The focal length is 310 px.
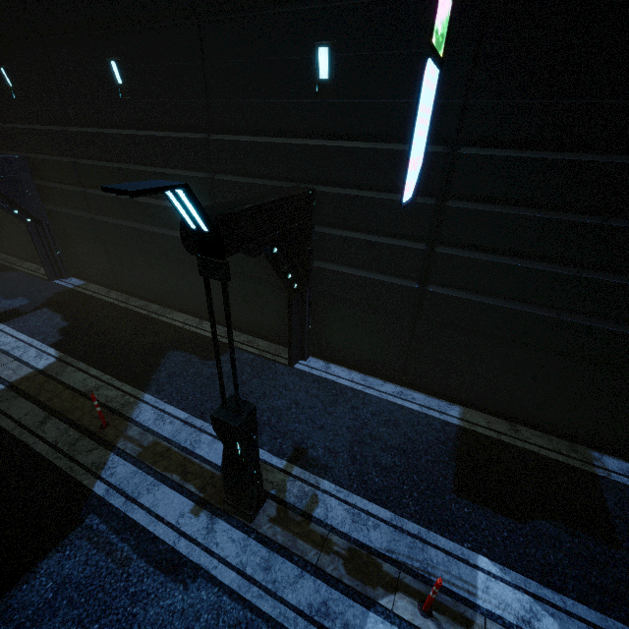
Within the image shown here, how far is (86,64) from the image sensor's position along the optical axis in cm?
898

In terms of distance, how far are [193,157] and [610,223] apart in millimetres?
9315

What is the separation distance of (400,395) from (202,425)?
509 centimetres

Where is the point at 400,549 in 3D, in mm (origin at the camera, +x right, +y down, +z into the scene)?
(1460, 3997, 5340)

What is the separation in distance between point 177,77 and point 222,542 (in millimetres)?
10356

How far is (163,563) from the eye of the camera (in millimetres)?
5039

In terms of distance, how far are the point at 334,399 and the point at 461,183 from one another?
575 cm

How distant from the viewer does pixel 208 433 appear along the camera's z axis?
7215 millimetres

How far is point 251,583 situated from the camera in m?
4.86

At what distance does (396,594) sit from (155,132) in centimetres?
1165

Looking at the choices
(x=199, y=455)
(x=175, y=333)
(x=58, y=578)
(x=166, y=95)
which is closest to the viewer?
(x=58, y=578)

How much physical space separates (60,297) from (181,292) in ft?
17.5

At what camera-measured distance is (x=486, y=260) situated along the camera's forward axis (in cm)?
645

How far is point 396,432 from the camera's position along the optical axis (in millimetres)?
7434

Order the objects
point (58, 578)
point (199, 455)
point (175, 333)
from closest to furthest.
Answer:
point (58, 578) < point (199, 455) < point (175, 333)

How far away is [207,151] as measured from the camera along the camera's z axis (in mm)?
8328

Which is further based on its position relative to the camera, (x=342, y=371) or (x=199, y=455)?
(x=342, y=371)

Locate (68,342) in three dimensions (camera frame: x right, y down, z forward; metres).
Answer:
(-7.83, 0.89, 10.01)

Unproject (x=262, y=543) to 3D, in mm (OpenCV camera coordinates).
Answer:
(-881, 3902, 5371)

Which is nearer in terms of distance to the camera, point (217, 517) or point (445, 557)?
point (445, 557)

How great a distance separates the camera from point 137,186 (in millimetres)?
2447

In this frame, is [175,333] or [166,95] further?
[175,333]

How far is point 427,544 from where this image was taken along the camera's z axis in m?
5.41
